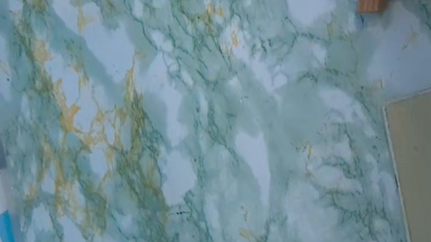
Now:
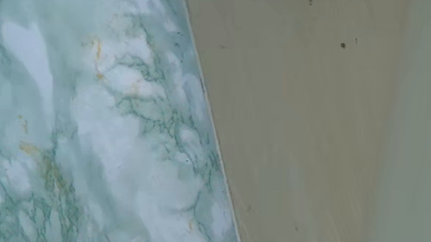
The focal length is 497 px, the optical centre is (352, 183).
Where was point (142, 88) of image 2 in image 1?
[342, 184]
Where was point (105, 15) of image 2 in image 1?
[317, 124]
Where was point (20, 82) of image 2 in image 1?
[244, 179]
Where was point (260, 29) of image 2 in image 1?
out of view
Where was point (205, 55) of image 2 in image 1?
[401, 155]
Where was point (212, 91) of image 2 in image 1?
[406, 186]
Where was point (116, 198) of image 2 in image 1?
out of view
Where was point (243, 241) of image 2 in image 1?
out of view
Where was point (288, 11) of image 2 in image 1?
out of view
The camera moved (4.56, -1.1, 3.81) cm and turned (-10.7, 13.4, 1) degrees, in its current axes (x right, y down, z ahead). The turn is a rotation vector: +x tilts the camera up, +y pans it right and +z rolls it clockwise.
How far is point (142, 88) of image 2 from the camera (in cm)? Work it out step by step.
Match in image 1: (342, 184)
Lens distortion: small, but non-square pixels can throw off triangulation
Depth by eye ≈ 34.1 cm
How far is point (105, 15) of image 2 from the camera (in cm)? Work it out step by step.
Match in image 1: (317, 124)
Lens distortion: small, but non-square pixels can throw off triangulation
Depth by eye ≈ 33.6 cm
